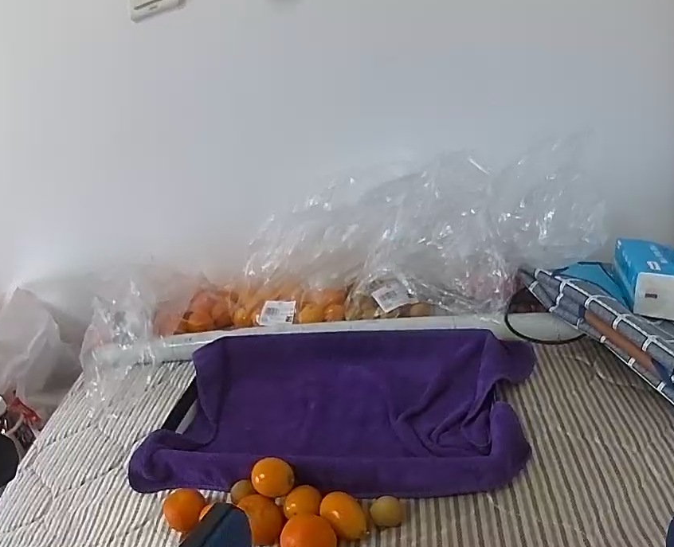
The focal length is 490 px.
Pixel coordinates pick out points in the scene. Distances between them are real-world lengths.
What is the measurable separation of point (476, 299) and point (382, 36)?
15.10 inches

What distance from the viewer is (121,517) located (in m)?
0.40

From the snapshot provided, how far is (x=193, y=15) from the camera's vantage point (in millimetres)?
633

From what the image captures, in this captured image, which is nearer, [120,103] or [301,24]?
[301,24]

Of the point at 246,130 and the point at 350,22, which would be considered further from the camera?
the point at 246,130

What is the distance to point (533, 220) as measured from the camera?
0.48 meters

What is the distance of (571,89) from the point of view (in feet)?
2.00

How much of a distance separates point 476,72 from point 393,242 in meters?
0.27

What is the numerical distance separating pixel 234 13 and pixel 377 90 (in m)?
0.24

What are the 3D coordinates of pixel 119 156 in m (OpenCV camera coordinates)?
(-0.354, -0.196, 0.721)

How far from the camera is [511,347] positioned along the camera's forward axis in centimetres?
50.1

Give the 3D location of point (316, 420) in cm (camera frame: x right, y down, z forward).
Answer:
(-2.3, 14.4, 47.4)

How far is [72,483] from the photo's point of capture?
17.78 inches

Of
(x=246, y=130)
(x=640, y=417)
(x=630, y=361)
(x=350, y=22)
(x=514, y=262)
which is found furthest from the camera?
(x=246, y=130)

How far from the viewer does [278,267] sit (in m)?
0.71

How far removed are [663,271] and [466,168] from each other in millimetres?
260

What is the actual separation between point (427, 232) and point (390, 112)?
0.590 feet

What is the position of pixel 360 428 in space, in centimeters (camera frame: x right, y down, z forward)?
(2.0, 14.6, 44.9)

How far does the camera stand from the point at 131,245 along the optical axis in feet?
2.54

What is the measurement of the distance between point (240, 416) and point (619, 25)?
0.72 meters

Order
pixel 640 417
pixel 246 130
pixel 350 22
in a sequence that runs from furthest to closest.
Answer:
pixel 246 130 > pixel 350 22 > pixel 640 417

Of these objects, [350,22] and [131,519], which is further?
[350,22]

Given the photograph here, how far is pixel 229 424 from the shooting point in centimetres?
49.1
